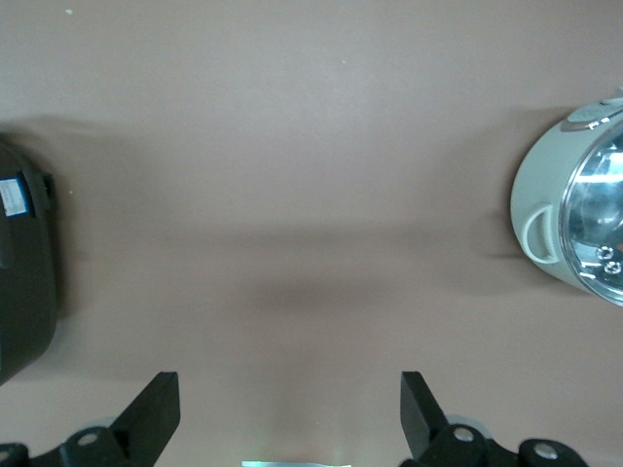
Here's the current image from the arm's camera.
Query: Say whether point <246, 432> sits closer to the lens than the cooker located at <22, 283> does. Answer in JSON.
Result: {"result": false}
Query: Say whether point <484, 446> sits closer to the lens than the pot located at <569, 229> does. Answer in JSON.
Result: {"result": true}
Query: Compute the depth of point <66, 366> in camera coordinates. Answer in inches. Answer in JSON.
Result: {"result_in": 24.2}
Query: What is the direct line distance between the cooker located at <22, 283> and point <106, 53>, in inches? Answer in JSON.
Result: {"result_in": 12.6}
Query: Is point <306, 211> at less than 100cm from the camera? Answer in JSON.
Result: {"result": true}
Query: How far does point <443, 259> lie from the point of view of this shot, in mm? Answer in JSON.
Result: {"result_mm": 565}
